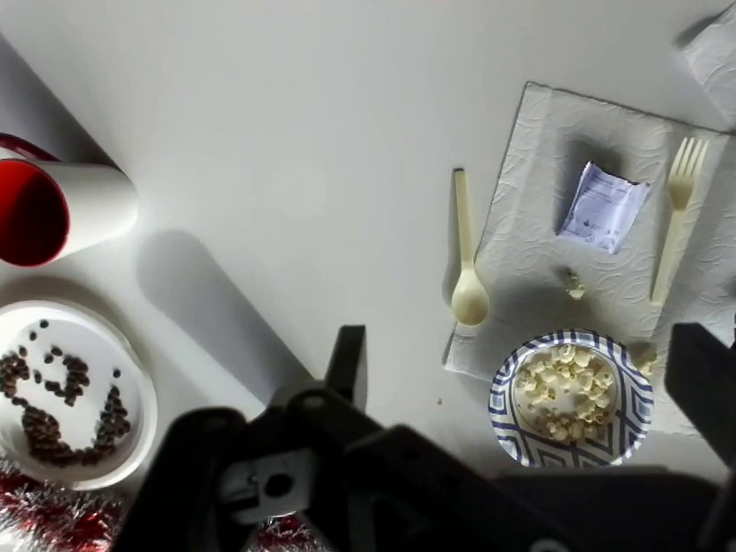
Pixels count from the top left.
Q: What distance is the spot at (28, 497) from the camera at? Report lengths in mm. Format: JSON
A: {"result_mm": 656}
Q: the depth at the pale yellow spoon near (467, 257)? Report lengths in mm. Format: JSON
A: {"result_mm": 522}
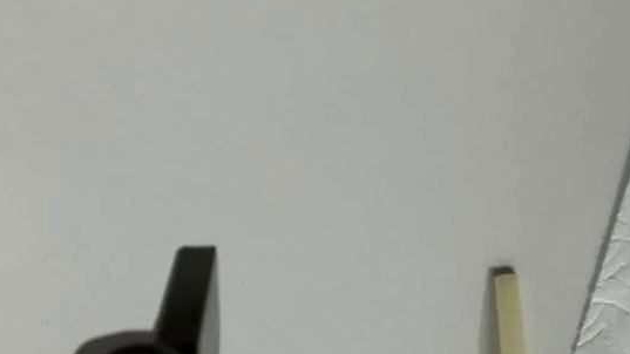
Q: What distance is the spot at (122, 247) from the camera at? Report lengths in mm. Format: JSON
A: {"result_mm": 334}
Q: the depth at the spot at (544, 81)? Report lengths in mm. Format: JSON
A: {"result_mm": 342}
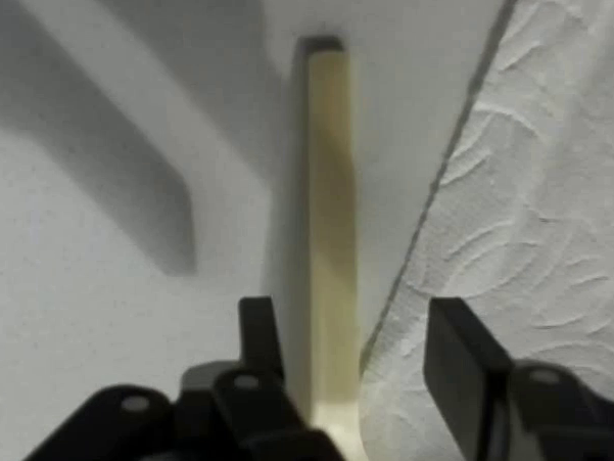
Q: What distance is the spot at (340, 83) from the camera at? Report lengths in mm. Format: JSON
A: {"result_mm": 168}
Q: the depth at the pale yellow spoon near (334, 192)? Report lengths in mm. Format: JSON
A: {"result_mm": 172}
